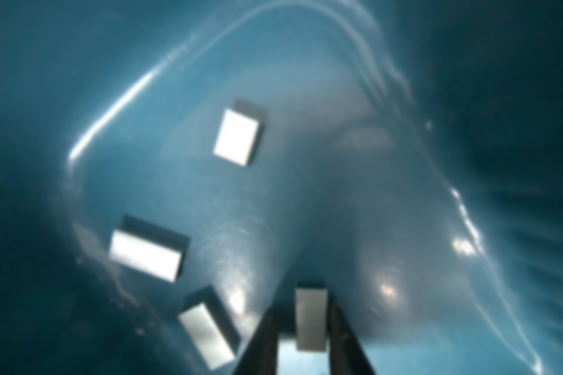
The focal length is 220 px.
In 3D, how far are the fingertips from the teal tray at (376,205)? 5.5 cm.
